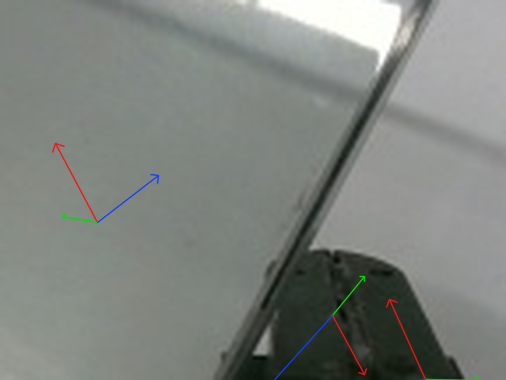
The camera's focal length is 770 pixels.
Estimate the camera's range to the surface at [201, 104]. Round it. 16 cm
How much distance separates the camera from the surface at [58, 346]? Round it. 13 cm
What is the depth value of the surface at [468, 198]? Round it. 14 cm
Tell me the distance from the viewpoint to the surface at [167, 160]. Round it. 15 cm
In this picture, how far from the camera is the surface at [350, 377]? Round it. 7 cm
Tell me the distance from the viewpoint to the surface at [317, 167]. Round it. 14 cm
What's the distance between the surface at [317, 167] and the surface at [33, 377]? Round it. 6 cm
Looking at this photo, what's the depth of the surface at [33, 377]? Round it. 13 cm
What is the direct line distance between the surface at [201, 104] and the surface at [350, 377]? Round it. 9 cm
